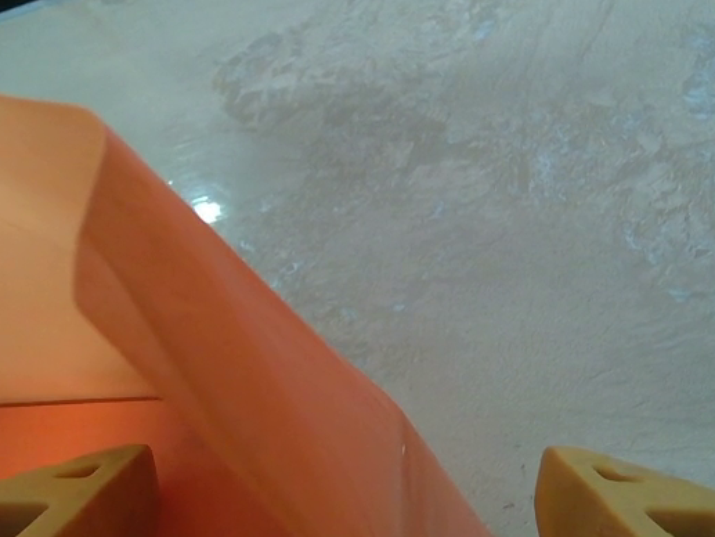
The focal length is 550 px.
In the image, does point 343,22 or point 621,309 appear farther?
point 343,22

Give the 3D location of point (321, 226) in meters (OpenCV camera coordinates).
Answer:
(-0.019, -0.022, 0.289)

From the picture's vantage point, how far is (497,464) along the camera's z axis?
214 mm

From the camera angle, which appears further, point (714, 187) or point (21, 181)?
point (714, 187)

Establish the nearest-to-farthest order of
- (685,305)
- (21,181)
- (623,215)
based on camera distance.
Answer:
(21,181) → (685,305) → (623,215)

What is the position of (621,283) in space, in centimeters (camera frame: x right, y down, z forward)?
(11.0, 0.6, 22.8)

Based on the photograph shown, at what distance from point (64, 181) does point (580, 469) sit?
82mm

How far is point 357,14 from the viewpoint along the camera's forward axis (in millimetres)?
350

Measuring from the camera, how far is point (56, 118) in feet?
0.204

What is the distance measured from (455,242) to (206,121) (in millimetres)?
192

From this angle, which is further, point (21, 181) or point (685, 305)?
point (685, 305)

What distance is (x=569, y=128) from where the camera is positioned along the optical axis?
0.267 metres

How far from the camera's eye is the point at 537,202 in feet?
0.839

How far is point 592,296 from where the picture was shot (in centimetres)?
23.0

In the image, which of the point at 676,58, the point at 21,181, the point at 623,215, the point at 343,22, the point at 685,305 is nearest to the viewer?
the point at 21,181

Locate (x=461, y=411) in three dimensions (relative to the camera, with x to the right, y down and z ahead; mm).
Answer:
(43, 60, 227)

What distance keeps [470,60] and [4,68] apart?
0.415 meters

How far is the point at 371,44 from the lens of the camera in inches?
13.16

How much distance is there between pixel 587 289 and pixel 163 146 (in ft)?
0.897

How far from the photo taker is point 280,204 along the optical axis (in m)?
0.305

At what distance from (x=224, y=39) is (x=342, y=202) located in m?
0.180

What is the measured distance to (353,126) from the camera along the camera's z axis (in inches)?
12.27

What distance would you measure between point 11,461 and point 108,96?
363mm
